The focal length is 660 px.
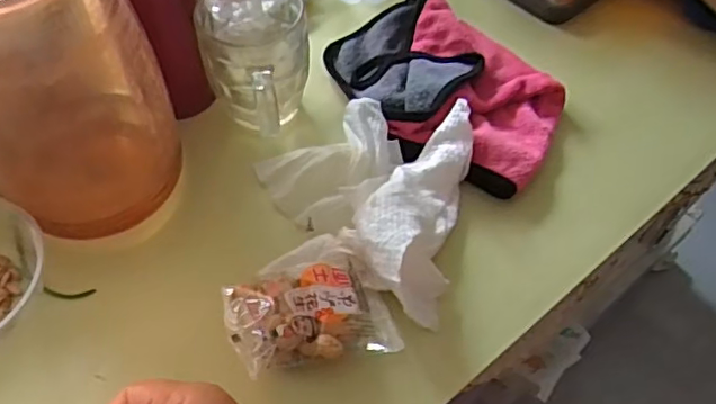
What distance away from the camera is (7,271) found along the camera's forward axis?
42.8cm

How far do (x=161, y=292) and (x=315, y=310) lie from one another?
11.6 centimetres

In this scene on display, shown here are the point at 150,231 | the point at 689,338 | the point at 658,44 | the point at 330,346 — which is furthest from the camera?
the point at 689,338

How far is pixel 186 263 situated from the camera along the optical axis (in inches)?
17.56

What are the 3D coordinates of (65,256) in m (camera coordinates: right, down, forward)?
(-0.196, 0.036, 0.431)

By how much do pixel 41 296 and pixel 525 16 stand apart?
1.489ft

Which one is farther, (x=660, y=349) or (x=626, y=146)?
(x=660, y=349)

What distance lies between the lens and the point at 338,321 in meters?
0.39

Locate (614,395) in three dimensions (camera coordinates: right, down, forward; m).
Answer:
(0.498, 0.378, 1.306)

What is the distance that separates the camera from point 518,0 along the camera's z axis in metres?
0.60

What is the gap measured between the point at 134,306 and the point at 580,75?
378mm

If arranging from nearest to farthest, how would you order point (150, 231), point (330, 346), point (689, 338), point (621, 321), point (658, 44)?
point (330, 346)
point (150, 231)
point (658, 44)
point (689, 338)
point (621, 321)

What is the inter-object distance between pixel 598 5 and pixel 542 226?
228 mm

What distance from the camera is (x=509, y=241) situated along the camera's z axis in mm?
455

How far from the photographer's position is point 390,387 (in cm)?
38.3

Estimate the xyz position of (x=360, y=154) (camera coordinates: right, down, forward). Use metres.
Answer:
(0.002, -0.032, 0.454)

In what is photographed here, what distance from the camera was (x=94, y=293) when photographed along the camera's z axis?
425 millimetres

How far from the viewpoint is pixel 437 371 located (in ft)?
1.28

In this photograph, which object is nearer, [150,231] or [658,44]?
[150,231]

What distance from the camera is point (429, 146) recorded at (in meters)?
0.48

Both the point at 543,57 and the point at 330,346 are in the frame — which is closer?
the point at 330,346

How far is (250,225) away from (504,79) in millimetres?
227
